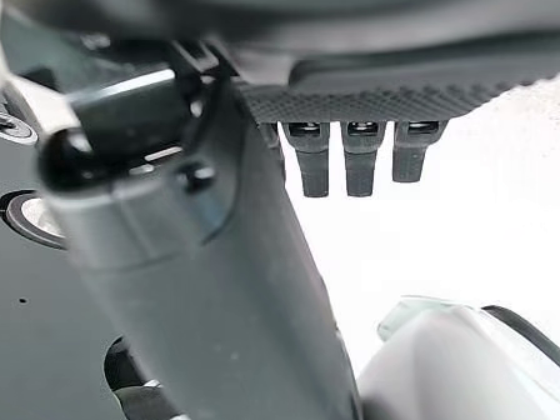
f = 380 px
<question>What's the range from the camera to the point at x=249, y=100 (m)?</question>
<answer>Approximately 0.079 meters.</answer>
<question>How far does the camera sit from the point at x=540, y=100 (m)?</question>
<answer>Approximately 0.397 meters.</answer>
<question>Are the camera and the point at x=550, y=93 separated by more than 0.3 meters?</question>
<answer>Yes.</answer>
<question>Where along the depth axis is the point at x=273, y=354, counting from the camera (m)?</question>
<answer>Approximately 0.068 meters.</answer>
